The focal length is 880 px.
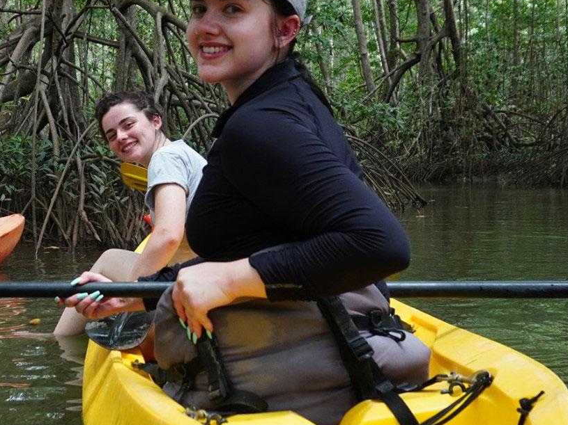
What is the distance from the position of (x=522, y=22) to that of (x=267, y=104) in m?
23.5

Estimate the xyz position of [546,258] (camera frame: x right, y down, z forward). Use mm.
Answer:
(1863, 328, 6872)

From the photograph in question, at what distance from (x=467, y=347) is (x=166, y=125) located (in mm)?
6168

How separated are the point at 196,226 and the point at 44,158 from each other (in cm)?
658

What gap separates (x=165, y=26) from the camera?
8.79 metres

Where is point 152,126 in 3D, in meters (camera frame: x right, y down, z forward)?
(-0.56, -0.37, 3.70)

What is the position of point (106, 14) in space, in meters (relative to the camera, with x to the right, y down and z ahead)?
(-3.29, -3.72, 16.10)

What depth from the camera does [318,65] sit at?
1180 cm

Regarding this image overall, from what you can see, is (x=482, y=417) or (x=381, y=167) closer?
(x=482, y=417)

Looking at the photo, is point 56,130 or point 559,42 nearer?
point 56,130

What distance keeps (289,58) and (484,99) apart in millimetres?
13643

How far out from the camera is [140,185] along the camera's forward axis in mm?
3830

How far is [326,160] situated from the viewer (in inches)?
62.1

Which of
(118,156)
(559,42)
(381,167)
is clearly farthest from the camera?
(559,42)

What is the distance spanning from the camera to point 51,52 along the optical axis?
796 cm

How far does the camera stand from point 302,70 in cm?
182

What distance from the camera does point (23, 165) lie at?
789cm

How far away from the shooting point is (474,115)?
47.8ft

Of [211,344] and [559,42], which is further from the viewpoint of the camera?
[559,42]

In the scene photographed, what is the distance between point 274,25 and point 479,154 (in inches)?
529

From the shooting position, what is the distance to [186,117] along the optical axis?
27.0 ft

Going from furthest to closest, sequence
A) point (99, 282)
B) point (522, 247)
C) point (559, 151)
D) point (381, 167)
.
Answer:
1. point (559, 151)
2. point (381, 167)
3. point (522, 247)
4. point (99, 282)

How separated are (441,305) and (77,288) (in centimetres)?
329
